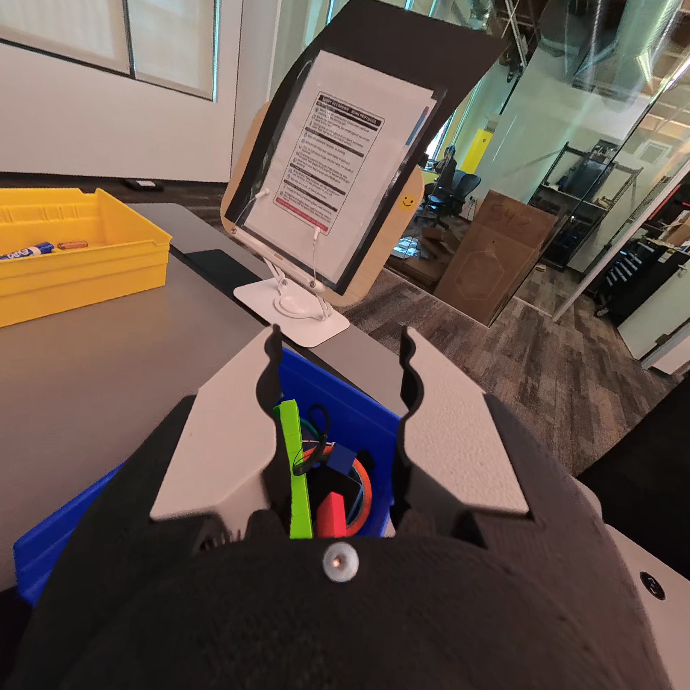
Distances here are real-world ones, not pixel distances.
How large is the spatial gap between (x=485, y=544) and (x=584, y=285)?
158.93 inches

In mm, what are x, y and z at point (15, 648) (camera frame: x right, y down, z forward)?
(-227, 210, 204)

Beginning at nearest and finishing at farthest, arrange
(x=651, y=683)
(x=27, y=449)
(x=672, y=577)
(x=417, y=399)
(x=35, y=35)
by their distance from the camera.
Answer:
1. (x=651, y=683)
2. (x=417, y=399)
3. (x=27, y=449)
4. (x=672, y=577)
5. (x=35, y=35)

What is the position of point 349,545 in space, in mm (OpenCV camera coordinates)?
(1, 35, 52)

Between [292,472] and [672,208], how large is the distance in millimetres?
6086

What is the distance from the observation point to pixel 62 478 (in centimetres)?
30.2

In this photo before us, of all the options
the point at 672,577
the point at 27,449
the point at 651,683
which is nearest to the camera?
the point at 651,683

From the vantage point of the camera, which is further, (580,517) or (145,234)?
(145,234)

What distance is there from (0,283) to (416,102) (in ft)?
1.914

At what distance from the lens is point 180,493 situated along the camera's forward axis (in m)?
0.064

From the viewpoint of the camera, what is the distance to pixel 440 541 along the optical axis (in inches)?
2.05

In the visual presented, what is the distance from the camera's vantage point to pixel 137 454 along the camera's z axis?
7.3 centimetres

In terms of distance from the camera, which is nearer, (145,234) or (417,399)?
(417,399)

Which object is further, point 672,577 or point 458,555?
point 672,577

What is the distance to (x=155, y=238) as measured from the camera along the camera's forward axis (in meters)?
0.550

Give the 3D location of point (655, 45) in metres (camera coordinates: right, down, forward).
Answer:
(3.922, -3.775, 3.908)

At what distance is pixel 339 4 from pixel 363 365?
4758 mm

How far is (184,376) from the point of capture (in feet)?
1.455

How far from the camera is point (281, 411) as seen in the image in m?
0.344

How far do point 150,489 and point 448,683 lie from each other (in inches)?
2.46

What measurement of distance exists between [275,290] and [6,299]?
0.413 m

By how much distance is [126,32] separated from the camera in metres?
2.260

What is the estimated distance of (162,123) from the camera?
8.809 feet
